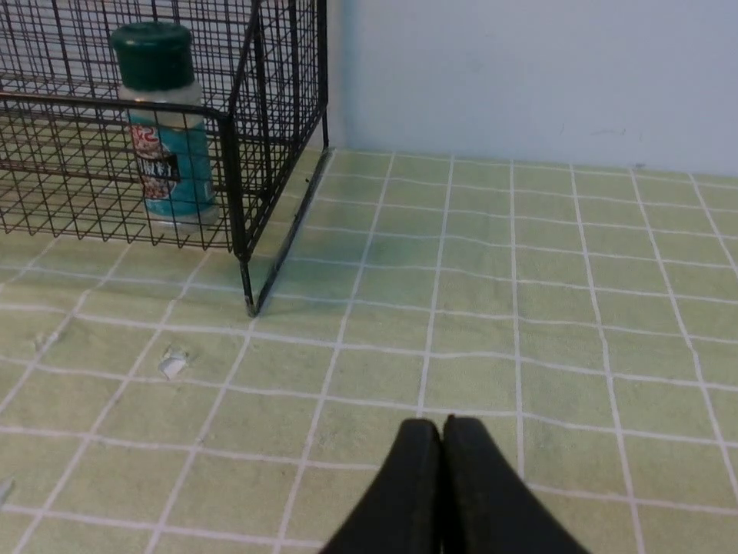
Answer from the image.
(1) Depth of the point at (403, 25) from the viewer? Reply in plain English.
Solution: That's 53.6 centimetres.
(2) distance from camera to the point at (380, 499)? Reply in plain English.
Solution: 8.7 centimetres or so.
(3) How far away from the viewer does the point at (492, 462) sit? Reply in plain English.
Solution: 9.5 centimetres, roughly.
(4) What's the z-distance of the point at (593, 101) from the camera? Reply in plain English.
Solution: I'd estimate 55.2 centimetres.
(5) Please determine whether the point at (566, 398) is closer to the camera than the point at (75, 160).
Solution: yep
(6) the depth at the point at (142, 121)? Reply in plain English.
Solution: That's 36.6 centimetres.
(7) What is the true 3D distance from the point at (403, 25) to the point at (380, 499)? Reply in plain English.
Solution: About 50.0 centimetres, straight-line.
